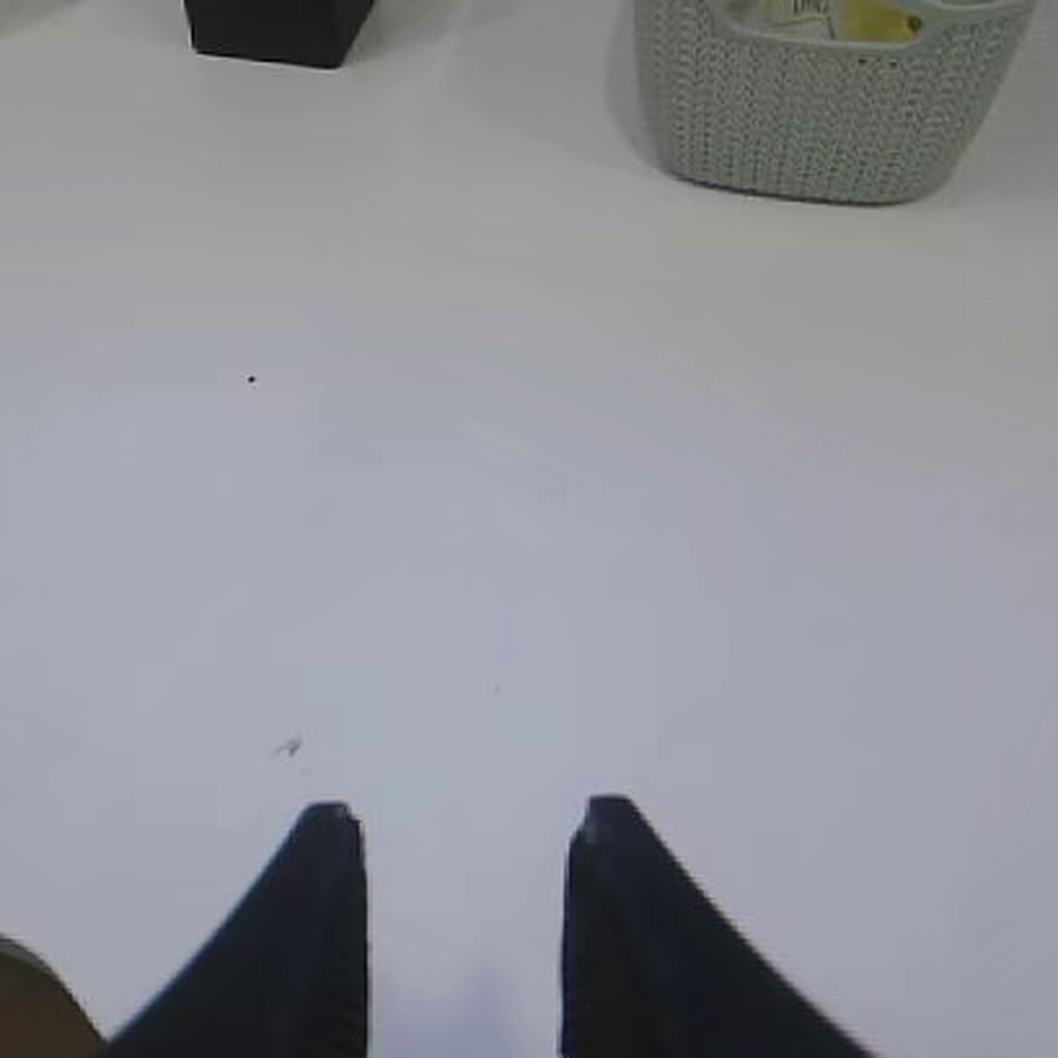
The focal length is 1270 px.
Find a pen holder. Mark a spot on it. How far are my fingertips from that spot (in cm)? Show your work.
Where the fingertips would meet: pixel (458, 838), depth ≈ 12.1 cm
Pen holder: pixel (756, 109), depth ≈ 48.9 cm
Ahead = object depth - fingertip depth = 48.9 - 12.1 = 36.8 cm
Right of the fingertips ≈ 11.1 cm
Down from the fingertips ≈ -20.3 cm
Straight-line distance = √(ahead² + right² + down²) = √(36.8² + 11.1² + (-20.3)²) = 43.5 cm
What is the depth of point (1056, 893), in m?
0.334
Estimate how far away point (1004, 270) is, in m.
0.486
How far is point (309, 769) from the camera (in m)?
0.363
